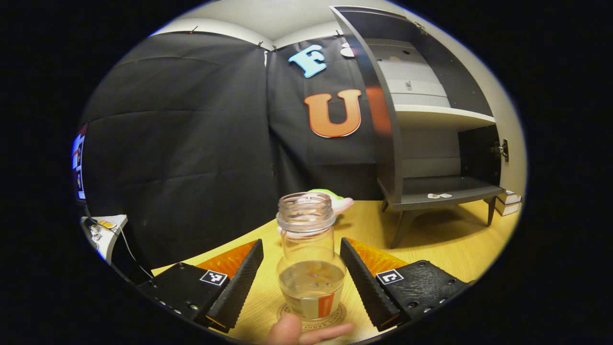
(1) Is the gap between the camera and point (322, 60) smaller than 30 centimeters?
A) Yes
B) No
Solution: B
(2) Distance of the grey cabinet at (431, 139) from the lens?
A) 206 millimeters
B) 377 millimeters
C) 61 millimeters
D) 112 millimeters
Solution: B
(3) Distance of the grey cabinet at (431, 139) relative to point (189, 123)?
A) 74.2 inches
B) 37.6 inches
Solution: B
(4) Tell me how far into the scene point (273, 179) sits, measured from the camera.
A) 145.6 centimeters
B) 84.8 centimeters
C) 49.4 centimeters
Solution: B
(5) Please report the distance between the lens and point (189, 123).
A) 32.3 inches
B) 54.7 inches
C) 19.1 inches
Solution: C
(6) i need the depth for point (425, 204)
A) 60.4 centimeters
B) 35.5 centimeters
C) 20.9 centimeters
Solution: C
